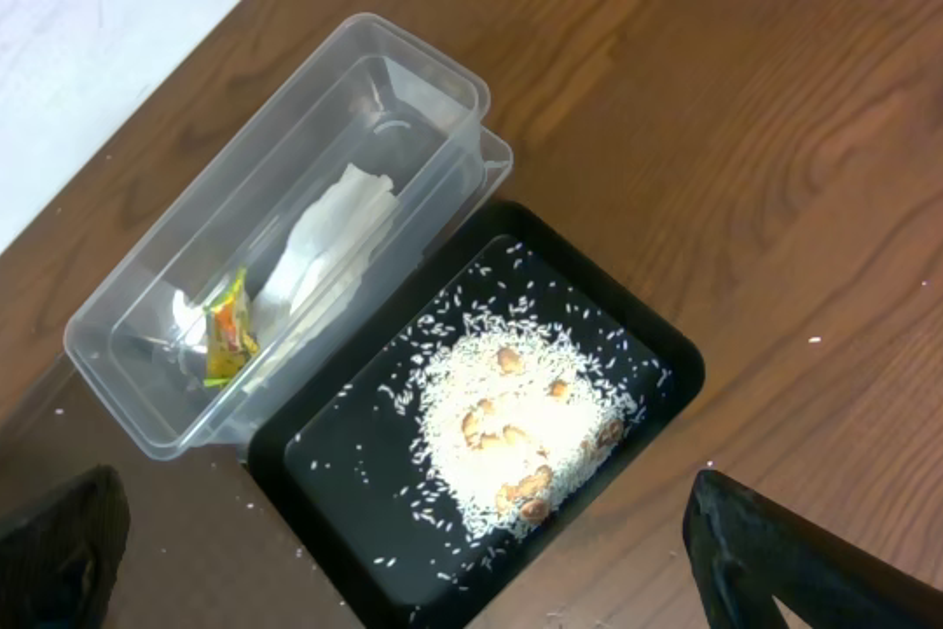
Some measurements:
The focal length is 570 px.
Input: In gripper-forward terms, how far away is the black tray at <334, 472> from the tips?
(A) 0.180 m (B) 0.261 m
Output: (B) 0.261 m
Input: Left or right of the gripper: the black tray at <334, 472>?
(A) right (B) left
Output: (B) left
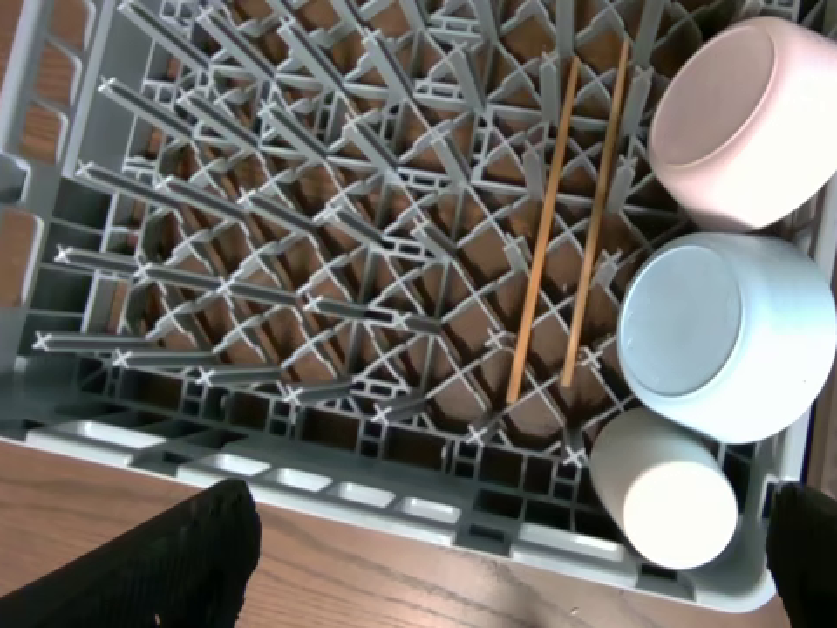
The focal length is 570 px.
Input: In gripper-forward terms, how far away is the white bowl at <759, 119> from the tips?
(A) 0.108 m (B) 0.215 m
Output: (B) 0.215 m
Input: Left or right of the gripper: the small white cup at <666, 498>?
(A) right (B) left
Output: (A) right
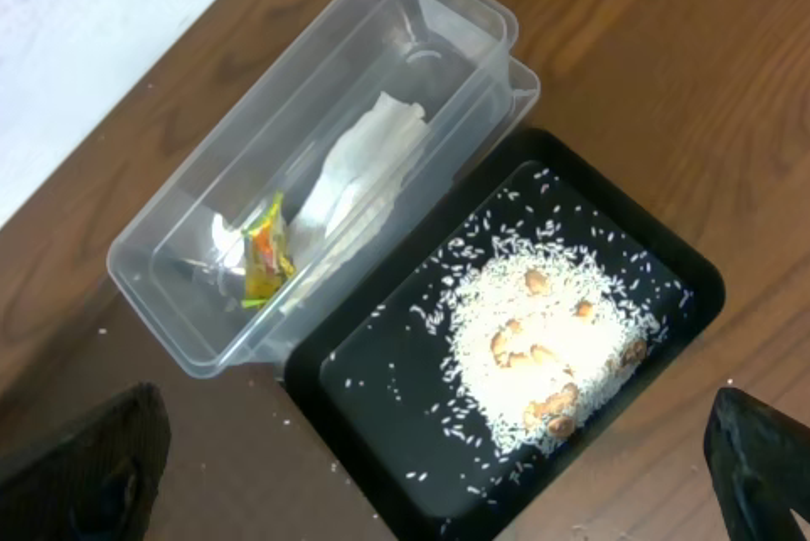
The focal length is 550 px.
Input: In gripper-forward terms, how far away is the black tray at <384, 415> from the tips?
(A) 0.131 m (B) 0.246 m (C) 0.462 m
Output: (B) 0.246 m
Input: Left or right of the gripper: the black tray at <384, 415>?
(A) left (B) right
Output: (A) left
